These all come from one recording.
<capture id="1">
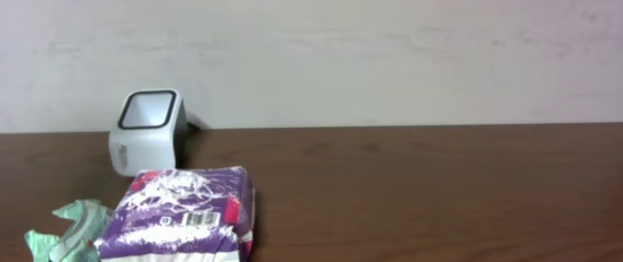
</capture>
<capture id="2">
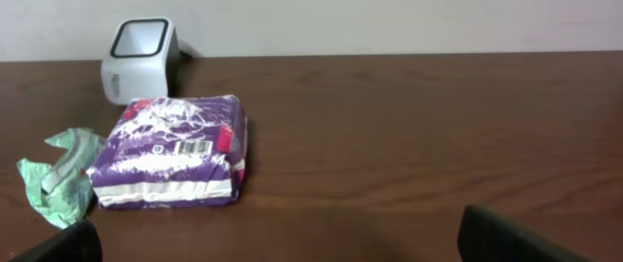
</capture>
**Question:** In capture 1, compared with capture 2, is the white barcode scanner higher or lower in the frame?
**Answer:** Lower

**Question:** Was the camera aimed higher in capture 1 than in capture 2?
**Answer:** Yes

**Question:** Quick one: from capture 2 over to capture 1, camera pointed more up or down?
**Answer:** Up

